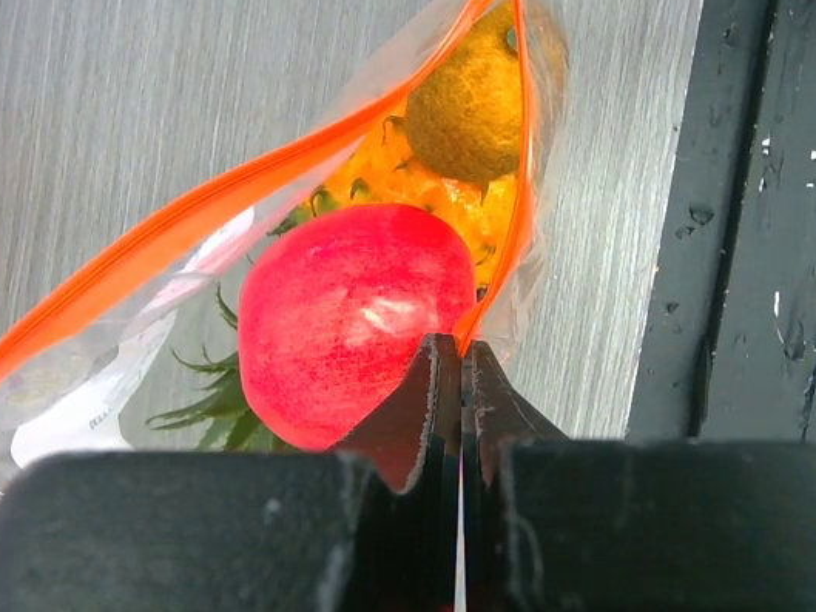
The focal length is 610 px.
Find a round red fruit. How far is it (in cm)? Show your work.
Pixel: (347, 341)
Edges: (248, 402), (434, 217)
Size in pixels = √((434 − 248)² + (402 − 217)²) = 262 px
True size ≈ 7.1 cm
Depth = focal length × true size / size in pixels = 610 × 7.1 / 262 = 16.5 cm
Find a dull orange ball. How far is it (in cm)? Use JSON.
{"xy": [463, 110], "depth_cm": 16.9}
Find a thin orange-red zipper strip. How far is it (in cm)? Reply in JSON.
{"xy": [332, 148], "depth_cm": 13.0}
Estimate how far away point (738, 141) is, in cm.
36.3
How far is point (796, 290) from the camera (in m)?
0.35
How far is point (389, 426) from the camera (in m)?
0.09
